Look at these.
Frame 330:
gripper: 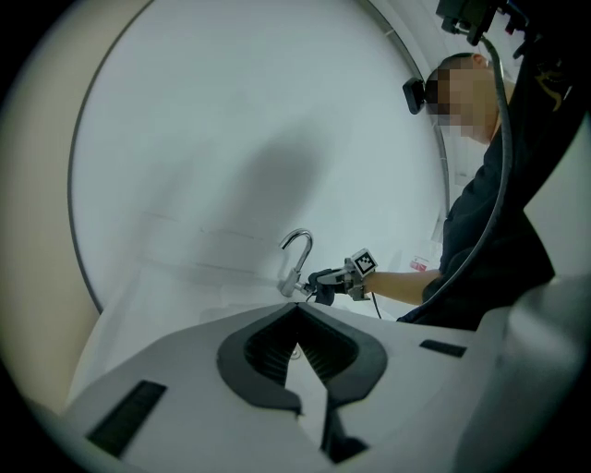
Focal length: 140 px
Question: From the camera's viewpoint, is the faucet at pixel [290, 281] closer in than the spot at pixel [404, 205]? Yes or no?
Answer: yes

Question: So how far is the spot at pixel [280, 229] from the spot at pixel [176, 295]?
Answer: approximately 37.6 cm

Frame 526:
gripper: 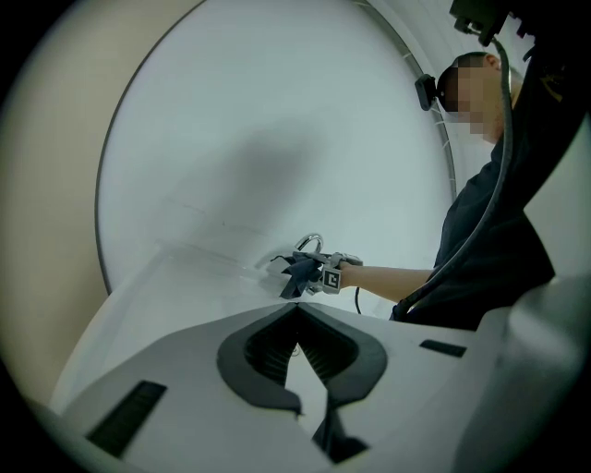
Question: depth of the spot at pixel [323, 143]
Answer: approximately 47.6 cm

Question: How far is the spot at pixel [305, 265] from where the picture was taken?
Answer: approximately 46.8 cm

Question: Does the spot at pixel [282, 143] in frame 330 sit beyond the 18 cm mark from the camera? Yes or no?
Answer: yes

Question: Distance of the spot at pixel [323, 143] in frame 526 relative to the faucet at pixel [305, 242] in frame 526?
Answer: approximately 39.8 cm

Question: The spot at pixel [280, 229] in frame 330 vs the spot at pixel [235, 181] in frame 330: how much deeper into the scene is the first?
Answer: approximately 11.7 cm

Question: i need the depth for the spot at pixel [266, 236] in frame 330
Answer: approximately 47.1 cm

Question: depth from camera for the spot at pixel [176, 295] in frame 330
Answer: approximately 29.1 cm

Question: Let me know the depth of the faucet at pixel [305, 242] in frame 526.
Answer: approximately 56.7 cm

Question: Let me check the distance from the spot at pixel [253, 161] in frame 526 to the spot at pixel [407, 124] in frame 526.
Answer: approximately 109.7 cm

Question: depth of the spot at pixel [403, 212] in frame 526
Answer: approximately 83.3 cm

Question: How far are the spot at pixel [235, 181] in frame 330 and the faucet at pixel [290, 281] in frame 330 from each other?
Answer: approximately 38.8 cm

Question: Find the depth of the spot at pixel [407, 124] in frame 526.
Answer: approximately 66.8 cm

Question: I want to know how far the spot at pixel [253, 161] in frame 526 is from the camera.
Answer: approximately 40.3 cm

